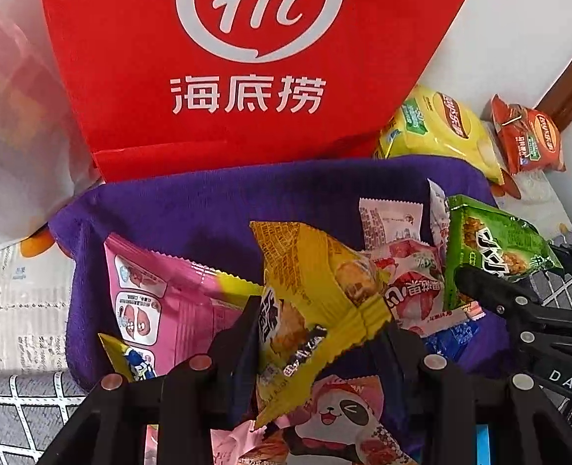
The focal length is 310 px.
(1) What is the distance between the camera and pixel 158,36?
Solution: 12.3 cm
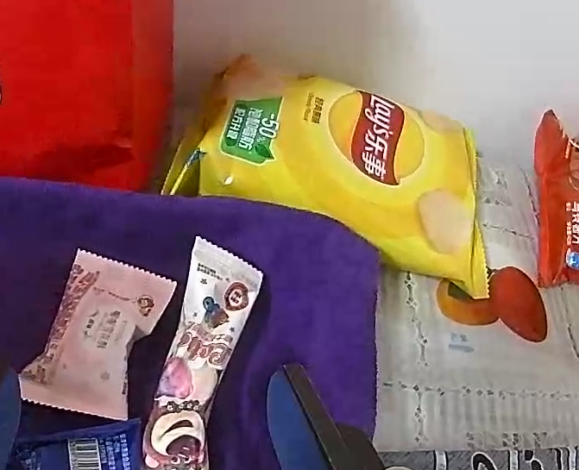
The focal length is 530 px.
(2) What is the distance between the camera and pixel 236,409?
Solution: 22.1 cm
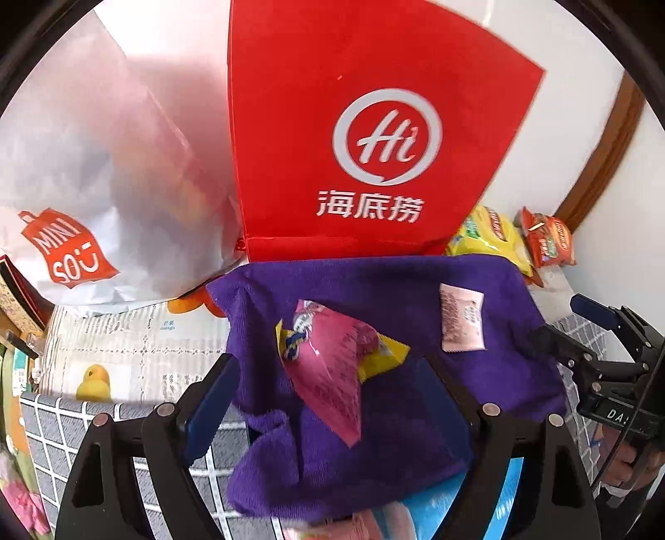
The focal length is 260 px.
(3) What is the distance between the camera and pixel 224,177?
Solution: 24.2 cm
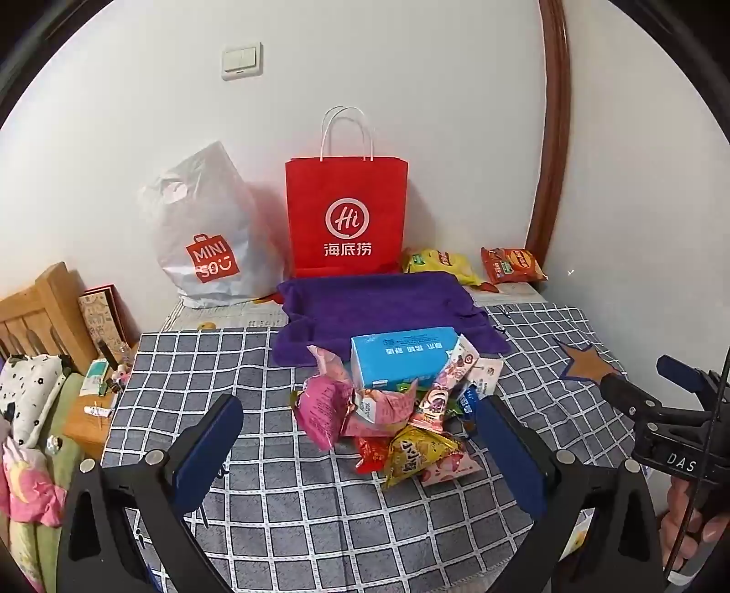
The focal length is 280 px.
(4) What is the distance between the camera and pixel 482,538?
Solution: 20.3 cm
